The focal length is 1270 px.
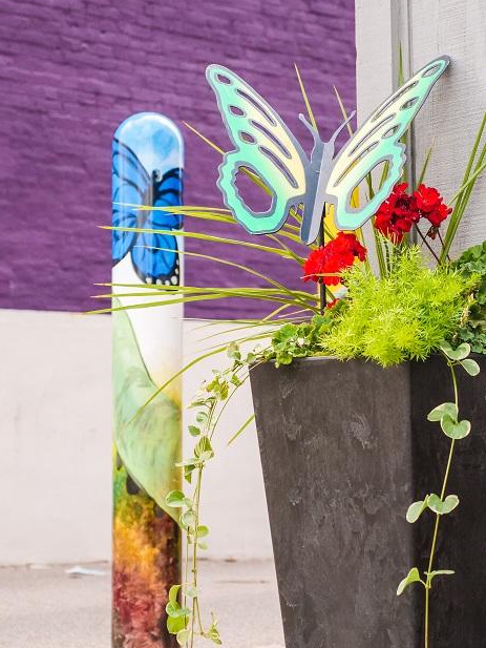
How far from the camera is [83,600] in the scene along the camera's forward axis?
6.66 m

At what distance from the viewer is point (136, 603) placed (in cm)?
429

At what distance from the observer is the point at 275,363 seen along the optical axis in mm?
2567

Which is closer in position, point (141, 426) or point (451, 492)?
point (451, 492)

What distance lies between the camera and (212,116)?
9.66 metres

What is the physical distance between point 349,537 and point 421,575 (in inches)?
6.6

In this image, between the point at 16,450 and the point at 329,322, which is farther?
the point at 16,450

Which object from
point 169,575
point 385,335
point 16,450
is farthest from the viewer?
point 16,450

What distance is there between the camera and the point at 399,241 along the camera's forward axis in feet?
8.81

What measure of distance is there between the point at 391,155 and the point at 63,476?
6302 mm

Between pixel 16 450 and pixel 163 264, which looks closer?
pixel 163 264

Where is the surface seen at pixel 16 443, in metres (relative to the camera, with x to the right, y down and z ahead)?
(-1.48, 0.78, 8.34)

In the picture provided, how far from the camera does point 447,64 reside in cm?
275

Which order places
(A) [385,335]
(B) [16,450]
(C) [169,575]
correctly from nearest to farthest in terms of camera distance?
(A) [385,335] → (C) [169,575] → (B) [16,450]

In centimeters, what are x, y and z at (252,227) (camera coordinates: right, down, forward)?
(2, -20, 266)

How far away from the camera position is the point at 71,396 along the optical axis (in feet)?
28.2

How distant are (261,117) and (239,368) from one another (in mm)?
551

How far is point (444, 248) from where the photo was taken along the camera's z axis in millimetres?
2730

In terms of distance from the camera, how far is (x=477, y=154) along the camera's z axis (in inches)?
110

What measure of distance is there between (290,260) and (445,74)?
23.9 feet

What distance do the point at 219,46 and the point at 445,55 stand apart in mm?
7110

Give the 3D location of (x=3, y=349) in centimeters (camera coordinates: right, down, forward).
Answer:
(-156, 16, 832)

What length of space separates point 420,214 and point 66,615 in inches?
154
